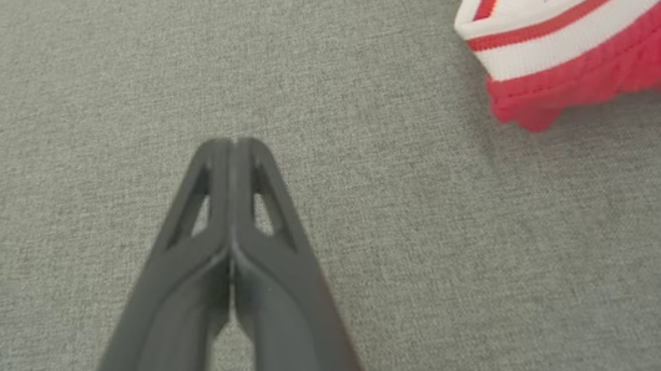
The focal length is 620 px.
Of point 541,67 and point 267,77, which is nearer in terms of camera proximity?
point 541,67

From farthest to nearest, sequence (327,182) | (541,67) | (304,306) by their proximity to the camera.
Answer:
(327,182) → (541,67) → (304,306)

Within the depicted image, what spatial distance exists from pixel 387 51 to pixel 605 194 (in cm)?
8.9

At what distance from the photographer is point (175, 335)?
0.069 meters

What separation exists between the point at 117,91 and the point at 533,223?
0.544 feet

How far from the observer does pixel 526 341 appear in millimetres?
168

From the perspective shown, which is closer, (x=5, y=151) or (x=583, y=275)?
(x=583, y=275)

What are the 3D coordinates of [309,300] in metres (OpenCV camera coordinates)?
(-0.003, 0.013, 0.074)

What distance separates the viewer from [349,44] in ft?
0.778

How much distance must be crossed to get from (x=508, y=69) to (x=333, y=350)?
0.363ft

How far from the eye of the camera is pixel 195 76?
0.799 ft

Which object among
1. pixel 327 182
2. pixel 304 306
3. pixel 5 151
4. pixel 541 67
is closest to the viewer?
pixel 304 306

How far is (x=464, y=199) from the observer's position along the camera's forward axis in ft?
0.626

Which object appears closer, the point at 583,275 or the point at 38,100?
the point at 583,275

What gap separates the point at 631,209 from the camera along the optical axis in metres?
0.181

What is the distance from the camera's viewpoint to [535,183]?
0.190 meters

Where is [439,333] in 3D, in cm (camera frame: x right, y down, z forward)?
(2.8, 3.8, 17.2)

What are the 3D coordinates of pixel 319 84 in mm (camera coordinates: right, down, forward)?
(-4, -38, 227)

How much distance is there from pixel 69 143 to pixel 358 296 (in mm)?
132

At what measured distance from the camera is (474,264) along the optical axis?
0.180 meters

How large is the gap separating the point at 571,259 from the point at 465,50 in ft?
0.275

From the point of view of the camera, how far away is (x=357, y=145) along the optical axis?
20.8 centimetres

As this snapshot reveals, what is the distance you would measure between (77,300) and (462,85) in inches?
5.76
